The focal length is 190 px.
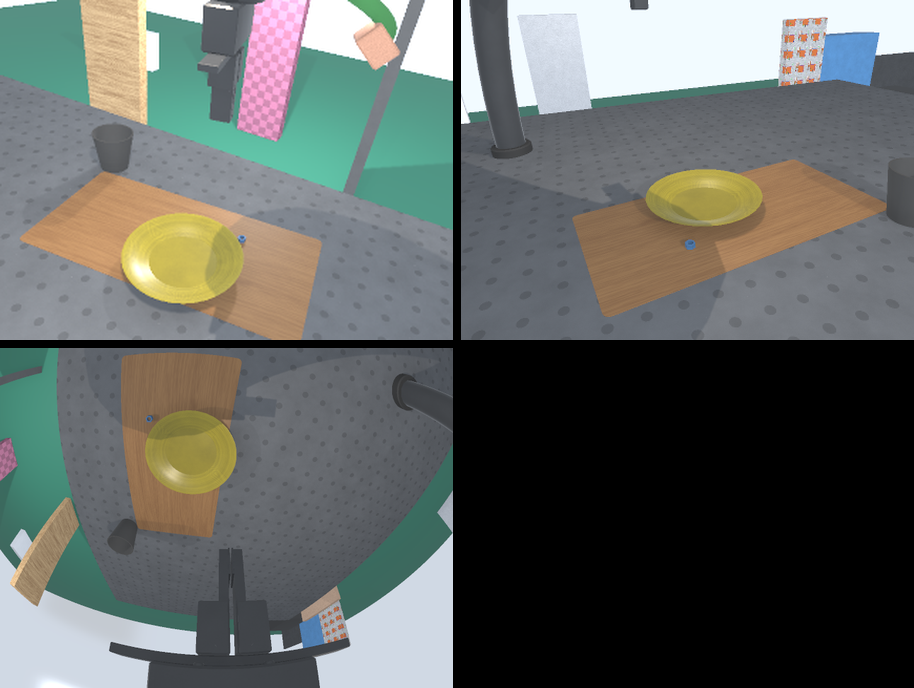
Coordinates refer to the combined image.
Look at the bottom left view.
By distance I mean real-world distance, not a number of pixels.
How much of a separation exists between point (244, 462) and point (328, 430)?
200mm

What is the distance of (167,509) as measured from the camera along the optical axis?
0.49 meters

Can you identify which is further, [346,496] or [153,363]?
[346,496]

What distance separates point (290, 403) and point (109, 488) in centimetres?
47.0

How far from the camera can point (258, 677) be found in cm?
6.6

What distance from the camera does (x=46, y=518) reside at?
152.0 cm

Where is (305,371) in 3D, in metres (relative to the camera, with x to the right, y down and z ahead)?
(0.147, -0.270, 0.264)

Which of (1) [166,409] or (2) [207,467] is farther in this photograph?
(2) [207,467]

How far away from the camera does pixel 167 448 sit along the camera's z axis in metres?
0.37

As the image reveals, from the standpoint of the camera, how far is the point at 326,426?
1.103 feet

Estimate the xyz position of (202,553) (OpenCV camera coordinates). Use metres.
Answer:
(-0.077, 0.116, 0.618)

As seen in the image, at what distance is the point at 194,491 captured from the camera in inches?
16.88

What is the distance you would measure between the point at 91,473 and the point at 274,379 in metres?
0.47

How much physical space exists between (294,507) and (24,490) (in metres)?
2.45

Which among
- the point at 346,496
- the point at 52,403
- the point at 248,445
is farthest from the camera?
the point at 52,403

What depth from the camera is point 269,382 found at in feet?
0.94

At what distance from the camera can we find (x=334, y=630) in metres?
1.58
